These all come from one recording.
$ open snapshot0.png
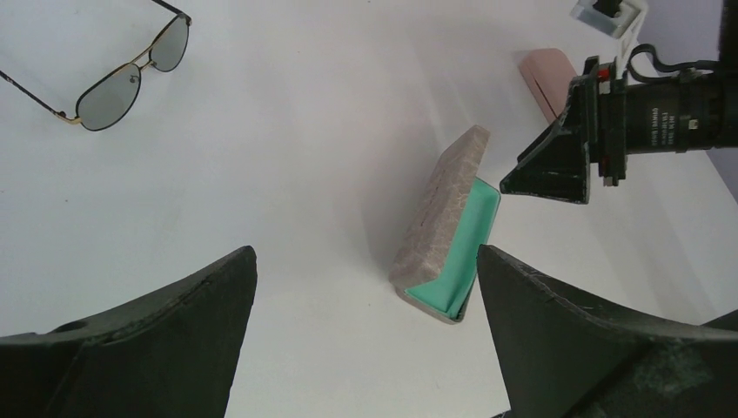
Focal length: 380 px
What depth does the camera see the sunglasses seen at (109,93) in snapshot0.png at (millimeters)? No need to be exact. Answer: 291
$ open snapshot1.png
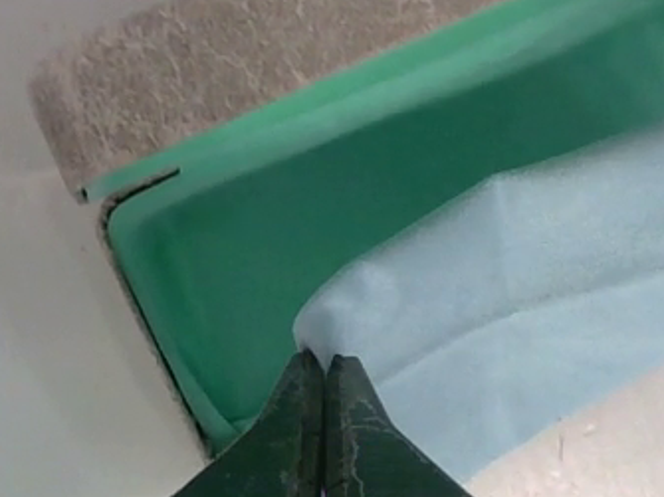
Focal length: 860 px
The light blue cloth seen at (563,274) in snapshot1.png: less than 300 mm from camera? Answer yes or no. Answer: Yes.
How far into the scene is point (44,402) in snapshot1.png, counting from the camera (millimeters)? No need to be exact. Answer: 178
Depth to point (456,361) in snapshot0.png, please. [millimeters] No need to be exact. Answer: 340
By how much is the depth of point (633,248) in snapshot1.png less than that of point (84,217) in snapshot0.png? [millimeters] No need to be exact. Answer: 121
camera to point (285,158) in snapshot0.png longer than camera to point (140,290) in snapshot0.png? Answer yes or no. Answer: Yes.
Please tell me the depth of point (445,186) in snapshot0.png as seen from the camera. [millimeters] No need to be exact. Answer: 328
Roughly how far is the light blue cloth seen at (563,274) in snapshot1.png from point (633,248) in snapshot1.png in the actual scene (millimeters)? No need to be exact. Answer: 16
